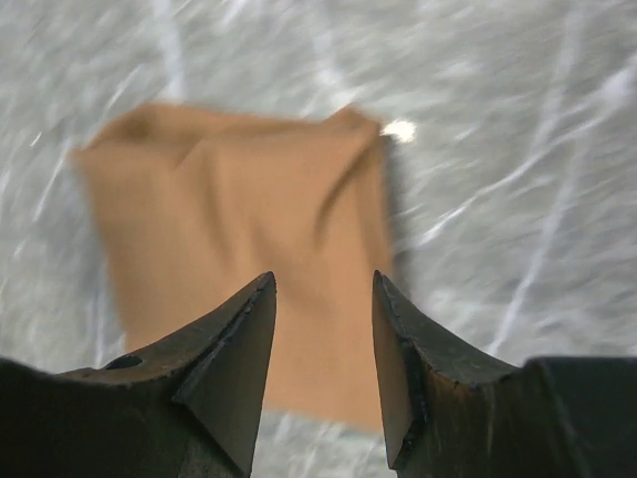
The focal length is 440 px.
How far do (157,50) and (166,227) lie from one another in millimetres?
124

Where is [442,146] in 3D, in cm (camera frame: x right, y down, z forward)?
(7.1, -5.3, 24.4)

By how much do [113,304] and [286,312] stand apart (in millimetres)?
170

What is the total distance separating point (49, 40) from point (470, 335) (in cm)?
37.1

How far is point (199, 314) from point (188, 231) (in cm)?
6.1

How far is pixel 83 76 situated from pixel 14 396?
1.162 feet

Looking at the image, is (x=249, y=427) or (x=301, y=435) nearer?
(x=249, y=427)

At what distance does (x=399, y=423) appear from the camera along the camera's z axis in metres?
0.081

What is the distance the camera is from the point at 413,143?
249 mm

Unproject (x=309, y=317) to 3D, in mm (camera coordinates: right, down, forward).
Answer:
(-6, 49, 278)

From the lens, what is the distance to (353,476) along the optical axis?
1.015ft

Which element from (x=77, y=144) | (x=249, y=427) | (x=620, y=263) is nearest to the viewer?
(x=249, y=427)

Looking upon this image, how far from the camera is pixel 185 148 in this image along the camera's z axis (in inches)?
10.77

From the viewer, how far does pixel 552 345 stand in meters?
0.243

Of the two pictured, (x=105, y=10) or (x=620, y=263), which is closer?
(x=620, y=263)

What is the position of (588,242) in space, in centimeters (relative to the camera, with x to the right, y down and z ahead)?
(14.5, 0.2, 22.5)

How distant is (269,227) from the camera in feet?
0.880

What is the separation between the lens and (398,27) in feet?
0.786

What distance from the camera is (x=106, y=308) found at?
36.6 cm

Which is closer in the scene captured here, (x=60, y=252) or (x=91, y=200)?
(x=91, y=200)

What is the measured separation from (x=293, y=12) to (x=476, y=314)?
21.2 cm

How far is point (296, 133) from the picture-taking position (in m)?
0.257

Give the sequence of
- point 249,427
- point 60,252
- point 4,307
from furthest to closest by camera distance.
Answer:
1. point 4,307
2. point 60,252
3. point 249,427
